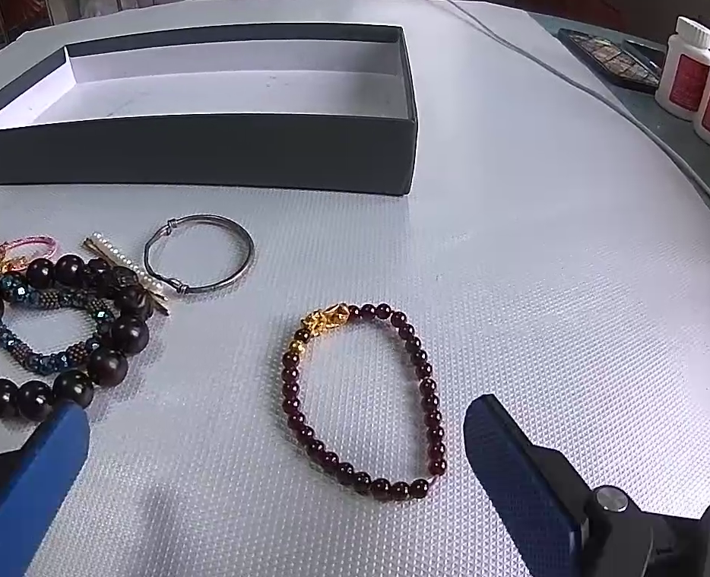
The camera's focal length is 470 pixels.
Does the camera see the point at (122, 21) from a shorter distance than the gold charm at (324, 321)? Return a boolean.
False
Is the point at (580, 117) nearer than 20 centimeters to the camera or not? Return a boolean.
False
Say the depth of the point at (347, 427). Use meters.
Roughly 0.142 meters from the viewpoint.
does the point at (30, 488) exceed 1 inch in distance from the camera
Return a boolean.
True
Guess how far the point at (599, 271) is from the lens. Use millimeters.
Approximately 198 millimeters.
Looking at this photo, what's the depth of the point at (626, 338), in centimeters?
17.1 centimeters from the camera.
